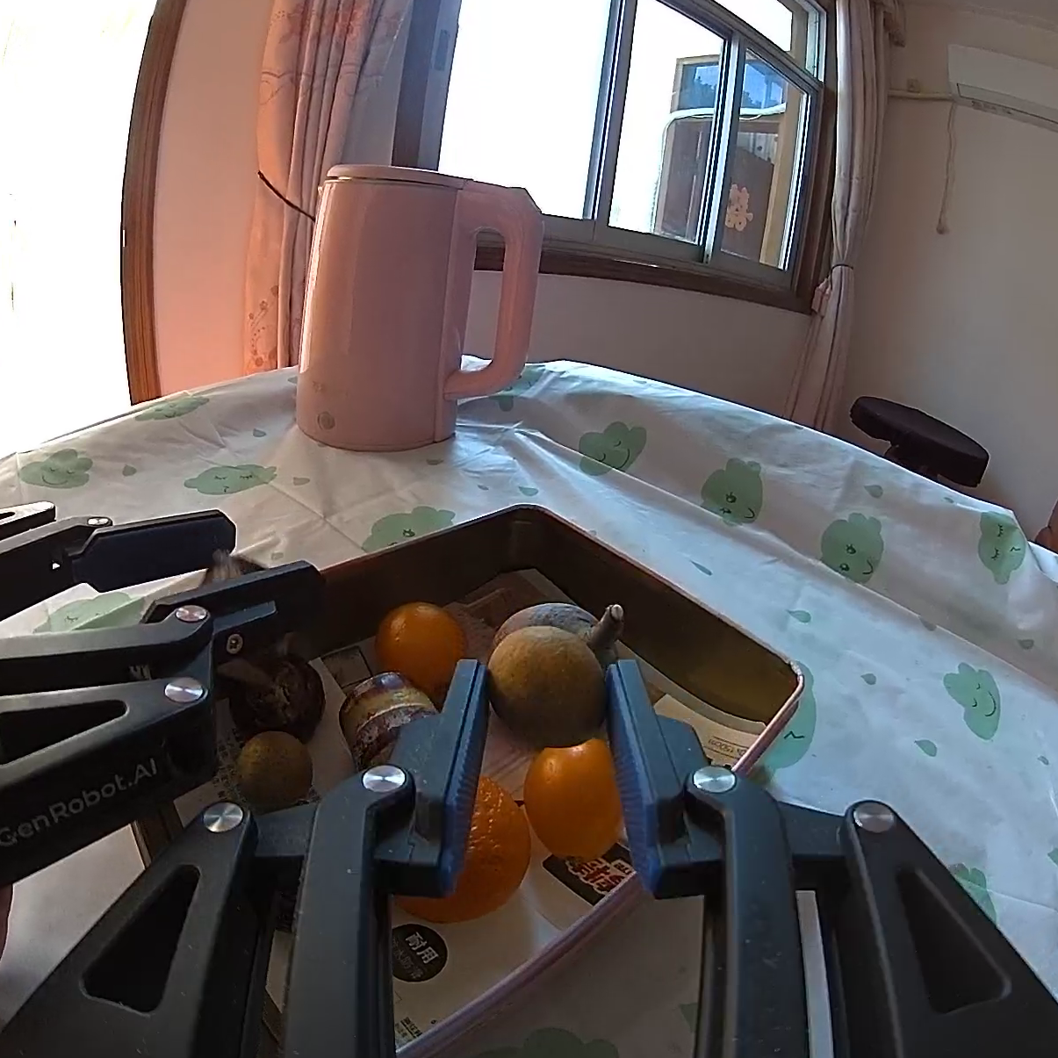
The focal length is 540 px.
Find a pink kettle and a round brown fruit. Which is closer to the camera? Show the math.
Pink kettle: at (382, 381), depth ~ 37.3 cm
Round brown fruit: at (547, 678), depth ~ 11.1 cm
Compare the depths: 11.1 < 37.3
Closer: round brown fruit
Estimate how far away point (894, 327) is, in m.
1.879
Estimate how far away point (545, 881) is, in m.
0.139
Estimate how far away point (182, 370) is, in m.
0.846
